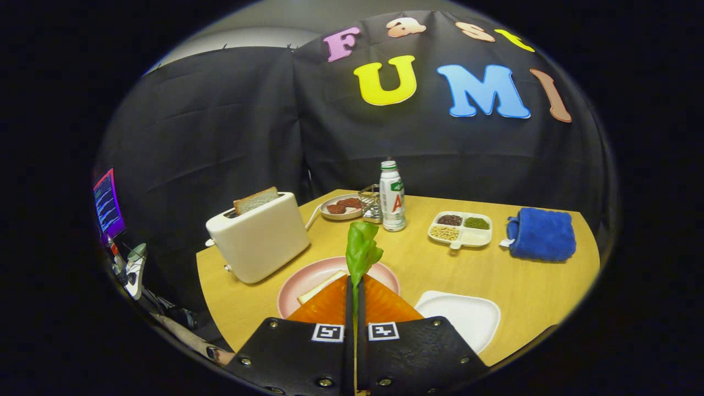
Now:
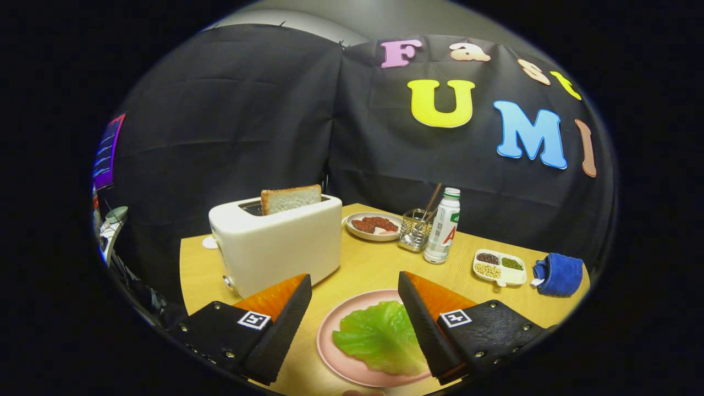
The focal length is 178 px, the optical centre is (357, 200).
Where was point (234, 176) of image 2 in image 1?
[227, 189]
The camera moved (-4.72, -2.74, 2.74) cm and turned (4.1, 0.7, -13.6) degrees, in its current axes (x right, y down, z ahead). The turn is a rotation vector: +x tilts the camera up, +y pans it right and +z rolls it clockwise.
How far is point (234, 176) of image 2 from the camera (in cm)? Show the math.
In image 1: (227, 189)
Lens distortion: too large to triangulate
Depth by eye ≈ 60.1 cm
